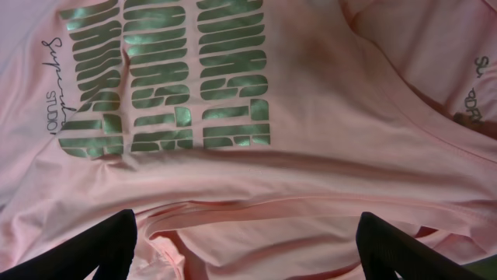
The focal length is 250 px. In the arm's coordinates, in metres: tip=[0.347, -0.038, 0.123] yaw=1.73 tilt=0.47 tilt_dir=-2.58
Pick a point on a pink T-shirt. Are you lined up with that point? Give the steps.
Pink T-shirt: pixel (251, 131)
Going straight down, the gripper lands at: (275, 178)
Gap right in the image ≈ -0.023 m
Gap up in the image ≈ 0.042 m
Image right, in the arm's axes = (cos(yaw), sin(yaw)) = (cos(1.73), sin(1.73)) = (-0.159, 0.987)
Image up, in the arm's axes = (-sin(yaw), cos(yaw)) = (-0.987, -0.159)
Move = gap right × image right + gap up × image up = -0.023 × (-0.159, 0.987) + 0.042 × (-0.987, -0.159) = (-0.038, -0.029) m
Target = tip + move = (0.347, -0.038) + (-0.038, -0.029) = (0.309, -0.067) m
Length of the move = √((-0.038)² + (-0.029)²) = 0.048 m
Lined up (within 0.02 m)? 0.048 ≥ 0.02, so no
